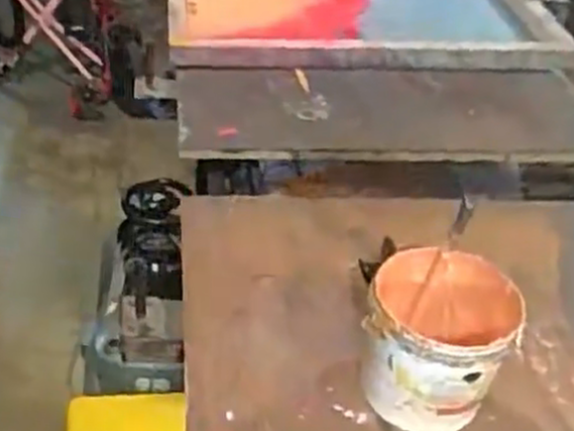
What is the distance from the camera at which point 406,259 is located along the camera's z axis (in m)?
0.768

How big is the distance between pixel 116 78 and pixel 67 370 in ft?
4.285

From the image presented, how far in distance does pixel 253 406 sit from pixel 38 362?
1348 millimetres

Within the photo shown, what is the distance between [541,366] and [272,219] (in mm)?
328

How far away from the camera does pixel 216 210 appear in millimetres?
970

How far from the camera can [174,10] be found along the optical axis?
1347 mm

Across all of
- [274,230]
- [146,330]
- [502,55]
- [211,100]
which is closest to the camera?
[146,330]

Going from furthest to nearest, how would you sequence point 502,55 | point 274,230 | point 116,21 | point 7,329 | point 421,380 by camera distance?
point 116,21 > point 7,329 > point 502,55 > point 274,230 > point 421,380

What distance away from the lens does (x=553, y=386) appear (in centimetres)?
80.9

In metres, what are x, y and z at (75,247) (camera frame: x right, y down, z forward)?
(-0.649, 0.098, 2.296)

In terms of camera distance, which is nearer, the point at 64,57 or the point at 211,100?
the point at 211,100

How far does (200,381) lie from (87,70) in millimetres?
2307

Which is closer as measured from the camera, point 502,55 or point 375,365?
point 375,365

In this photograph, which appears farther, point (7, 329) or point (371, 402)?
point (7, 329)

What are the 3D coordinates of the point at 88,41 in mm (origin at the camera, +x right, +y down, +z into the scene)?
(-743, -650, 2809)

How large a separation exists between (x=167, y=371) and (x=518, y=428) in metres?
0.922

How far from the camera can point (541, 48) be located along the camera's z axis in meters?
1.400

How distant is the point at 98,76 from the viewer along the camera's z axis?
2853 millimetres

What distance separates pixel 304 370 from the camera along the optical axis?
799mm

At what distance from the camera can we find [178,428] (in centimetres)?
144.4

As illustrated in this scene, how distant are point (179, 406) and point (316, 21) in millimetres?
784

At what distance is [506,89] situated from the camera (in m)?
1.388

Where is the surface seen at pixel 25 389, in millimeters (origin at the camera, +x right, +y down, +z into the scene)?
(-672, 447, 1910)
